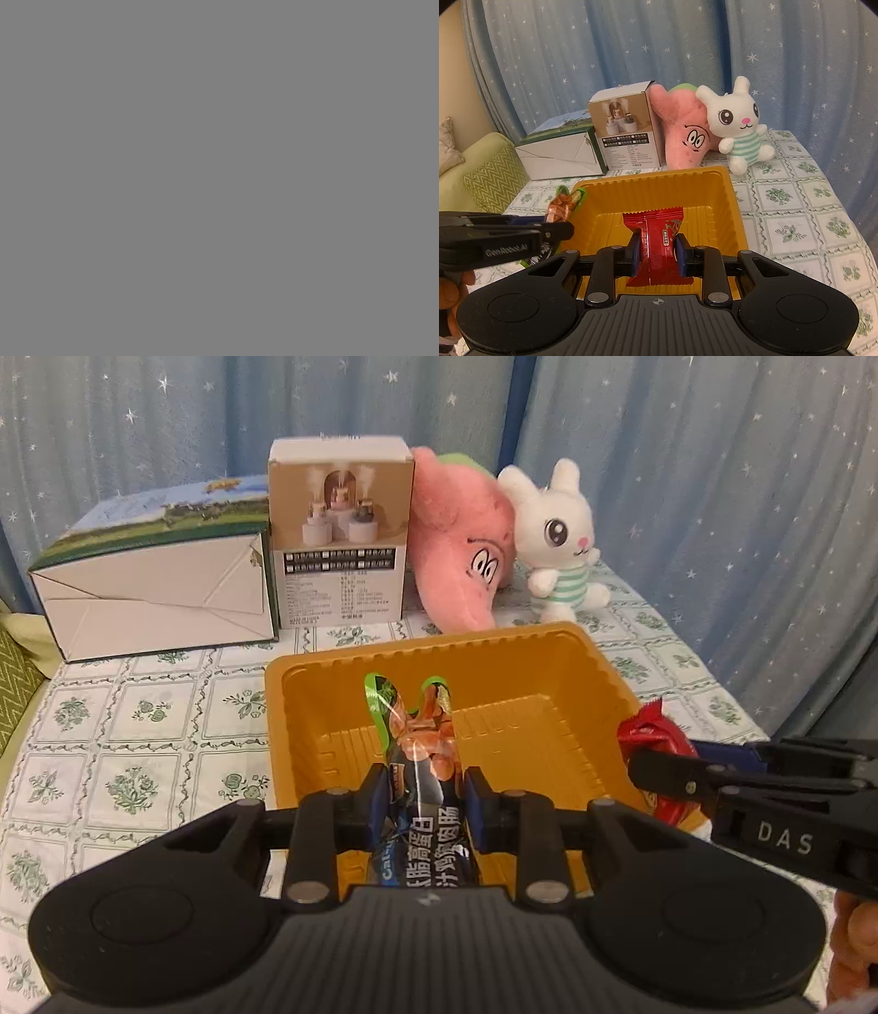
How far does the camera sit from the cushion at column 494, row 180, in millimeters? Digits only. 899
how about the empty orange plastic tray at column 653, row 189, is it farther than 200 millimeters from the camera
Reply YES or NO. YES
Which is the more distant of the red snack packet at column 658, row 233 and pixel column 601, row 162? pixel column 601, row 162
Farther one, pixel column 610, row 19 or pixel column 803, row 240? pixel column 610, row 19
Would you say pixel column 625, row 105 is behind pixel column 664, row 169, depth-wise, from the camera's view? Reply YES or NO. NO
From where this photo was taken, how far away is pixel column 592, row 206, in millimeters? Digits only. 373
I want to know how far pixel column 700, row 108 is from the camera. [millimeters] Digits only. 398
